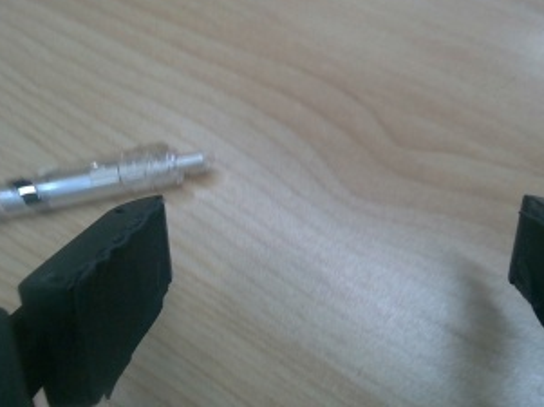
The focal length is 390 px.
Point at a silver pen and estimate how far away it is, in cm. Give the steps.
Position in the image: (149, 167)
Endpoints: (59, 171), (67, 206)
Span in the image = √((67 − 59)² + (206 − 171)²) = 36 px
True span ≈ 1.2 cm
Distance from the camera = focal length × true span / span in the image = 390 × 1.2 / 36 = 13.0 cm
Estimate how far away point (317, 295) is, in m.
0.113
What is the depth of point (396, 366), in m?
0.102
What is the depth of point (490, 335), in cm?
10.5
